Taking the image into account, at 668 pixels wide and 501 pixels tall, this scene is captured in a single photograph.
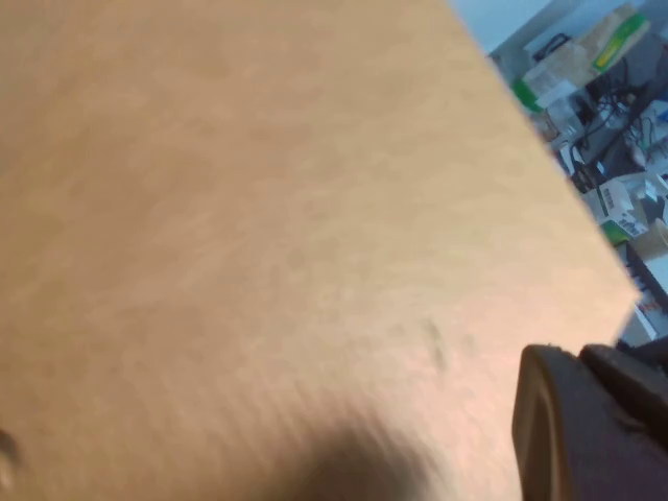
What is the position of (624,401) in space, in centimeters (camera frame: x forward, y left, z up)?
(9.3, -4.2, -2.1)

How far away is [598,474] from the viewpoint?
7.4cm

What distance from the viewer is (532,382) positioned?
10.8 centimetres

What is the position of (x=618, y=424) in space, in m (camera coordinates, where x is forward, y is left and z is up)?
(0.086, -0.038, -0.023)

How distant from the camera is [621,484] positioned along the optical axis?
0.072 meters

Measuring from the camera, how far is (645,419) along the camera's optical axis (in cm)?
8.8

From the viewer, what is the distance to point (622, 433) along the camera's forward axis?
0.275ft

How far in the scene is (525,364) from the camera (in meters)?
0.113

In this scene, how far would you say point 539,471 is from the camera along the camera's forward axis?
10.3 centimetres

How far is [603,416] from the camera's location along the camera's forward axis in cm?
8.8

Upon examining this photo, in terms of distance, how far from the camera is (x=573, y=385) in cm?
9.7

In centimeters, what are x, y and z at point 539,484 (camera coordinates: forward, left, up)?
(10.3, -3.3, -3.7)
